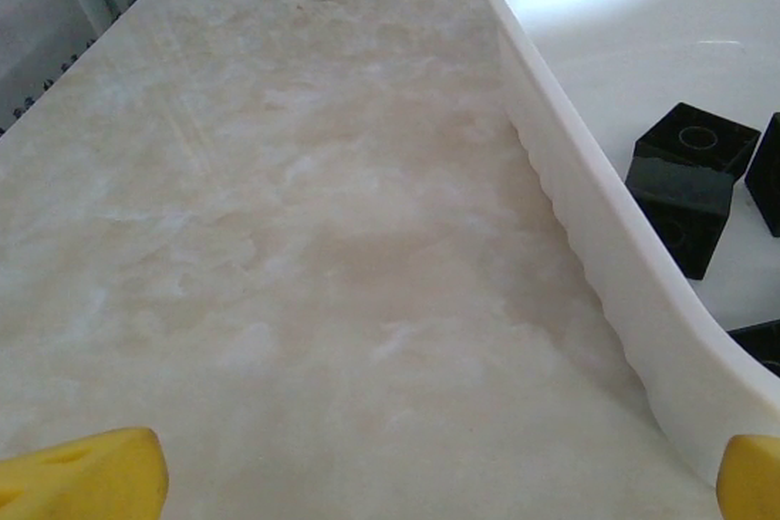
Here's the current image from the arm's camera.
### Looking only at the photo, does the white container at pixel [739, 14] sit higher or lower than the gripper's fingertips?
Higher.

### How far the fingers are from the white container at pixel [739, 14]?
Around 10.3 inches.

